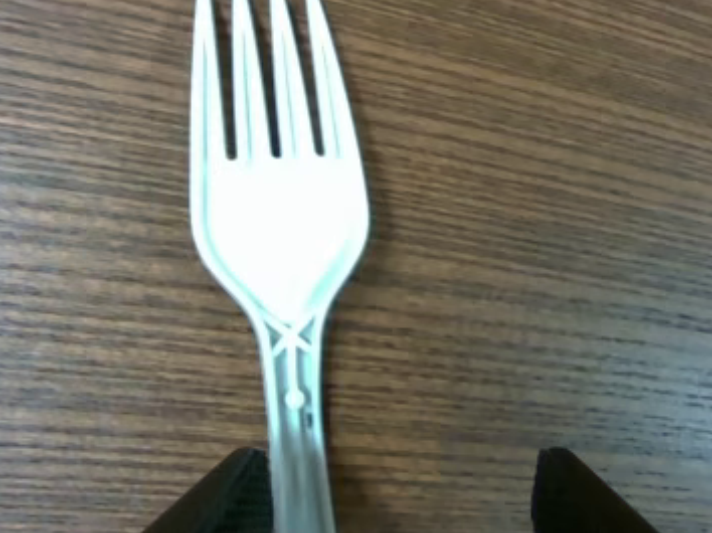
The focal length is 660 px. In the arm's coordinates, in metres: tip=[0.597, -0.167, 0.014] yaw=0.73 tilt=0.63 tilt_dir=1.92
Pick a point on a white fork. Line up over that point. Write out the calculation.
White fork: pixel (276, 206)
Going straight down, the gripper lands at: (374, 455)
Error right in the picture: about -0.019 m
Error up in the picture: about 0.041 m
Picture right, in the arm's axes = (cos(yaw), sin(yaw)) = (cos(0.73), sin(0.73)) = (0.745, 0.667)
Picture up, in the arm's axes = (-sin(yaw), cos(yaw)) = (-0.667, 0.745)
Move = error right * picture right + error up * picture up = -0.019 * (0.745, 0.667) + 0.041 * (-0.667, 0.745) = (-0.042, 0.018) m
Target = tip + move = (0.597, -0.167) + (-0.042, 0.018) = (0.555, -0.149) m
Length of the move = sqrt((-0.042)^2 + 0.018^2) = 0.046 m
Lined up before moving (within 0.02 m)? 0.046 >= 0.02, so no
